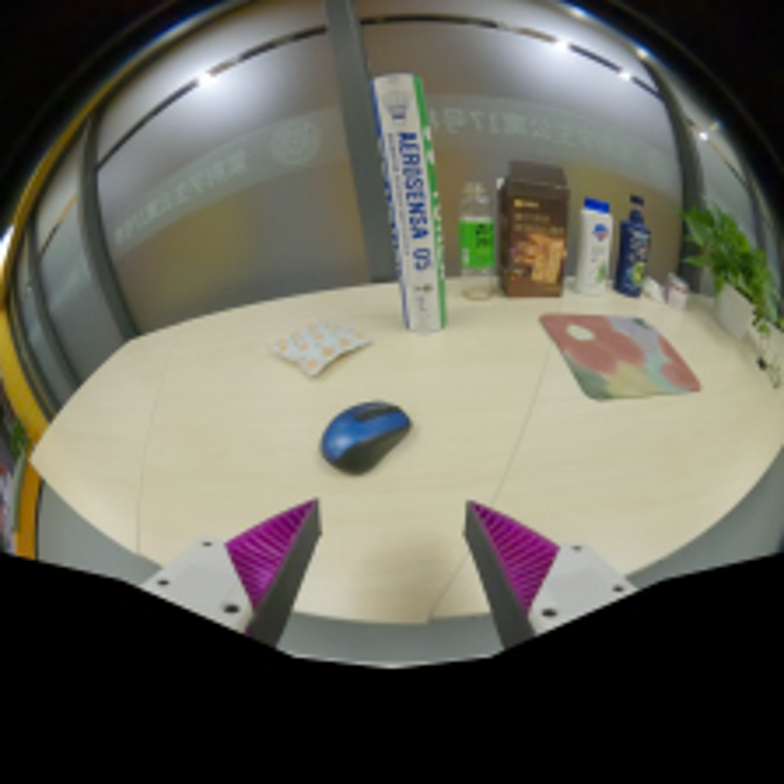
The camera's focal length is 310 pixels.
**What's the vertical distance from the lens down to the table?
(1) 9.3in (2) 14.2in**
(1) 9.3in

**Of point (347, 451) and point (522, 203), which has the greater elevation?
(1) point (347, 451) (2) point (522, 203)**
(2) point (522, 203)

